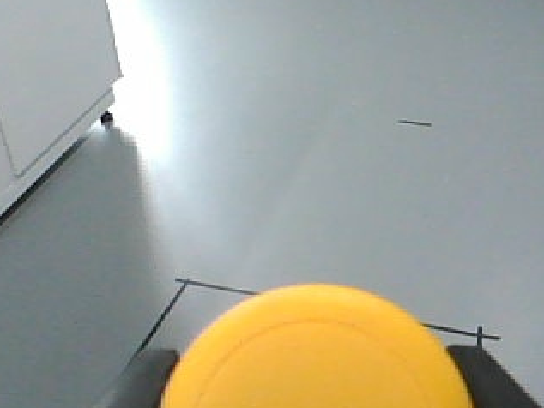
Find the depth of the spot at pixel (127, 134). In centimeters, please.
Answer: 230.0 cm
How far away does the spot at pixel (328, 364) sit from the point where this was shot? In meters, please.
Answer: 0.098 m
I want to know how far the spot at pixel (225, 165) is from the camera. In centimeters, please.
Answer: 213.1 cm
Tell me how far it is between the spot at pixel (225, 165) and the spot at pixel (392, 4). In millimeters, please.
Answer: 1089 mm
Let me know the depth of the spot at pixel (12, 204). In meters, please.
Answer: 2.059 m
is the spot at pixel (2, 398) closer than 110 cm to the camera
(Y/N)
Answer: N
